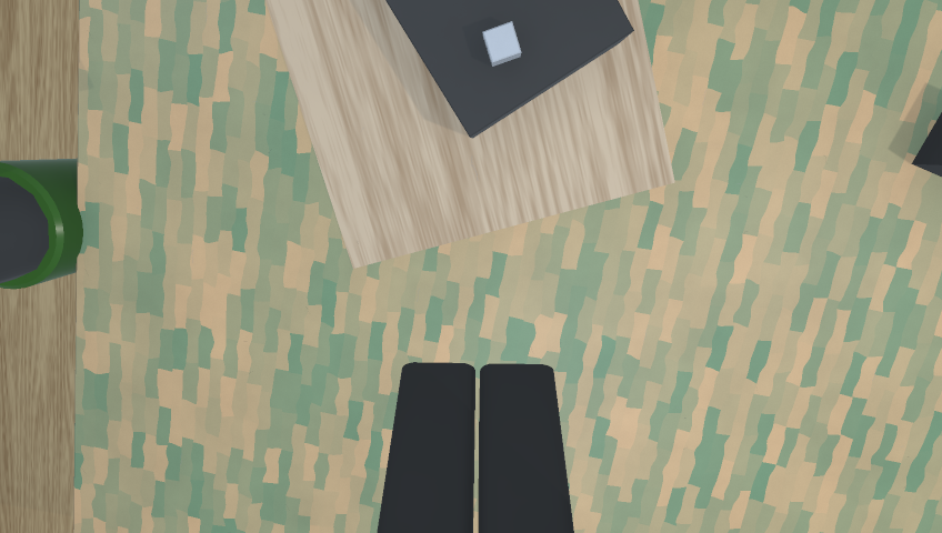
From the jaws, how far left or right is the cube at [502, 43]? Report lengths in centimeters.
1.1cm to the right
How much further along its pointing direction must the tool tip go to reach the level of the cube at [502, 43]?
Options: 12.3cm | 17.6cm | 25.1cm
25.1cm
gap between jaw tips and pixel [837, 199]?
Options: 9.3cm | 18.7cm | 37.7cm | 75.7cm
37.7cm
